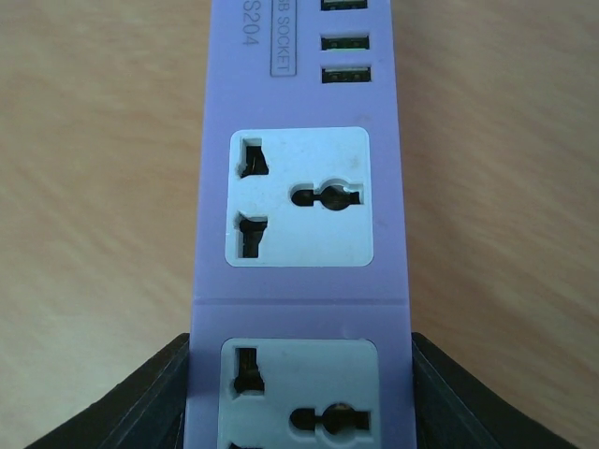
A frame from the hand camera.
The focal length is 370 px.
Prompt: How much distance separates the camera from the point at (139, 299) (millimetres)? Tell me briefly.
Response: The distance between the lens and the point at (139, 299) is 120 millimetres.

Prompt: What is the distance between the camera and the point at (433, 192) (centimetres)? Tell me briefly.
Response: Looking through the camera, the point at (433, 192) is about 12 centimetres away.

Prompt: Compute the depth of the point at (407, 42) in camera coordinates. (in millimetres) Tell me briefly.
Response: The camera sees the point at (407, 42) at a depth of 127 millimetres.

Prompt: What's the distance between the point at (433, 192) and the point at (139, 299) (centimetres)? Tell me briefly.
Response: The Euclidean distance from the point at (433, 192) to the point at (139, 299) measures 10 centimetres.

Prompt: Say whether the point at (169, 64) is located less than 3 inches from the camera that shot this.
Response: nope

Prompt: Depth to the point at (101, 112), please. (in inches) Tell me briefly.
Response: Seen from the camera, the point at (101, 112) lies at a depth of 5 inches.

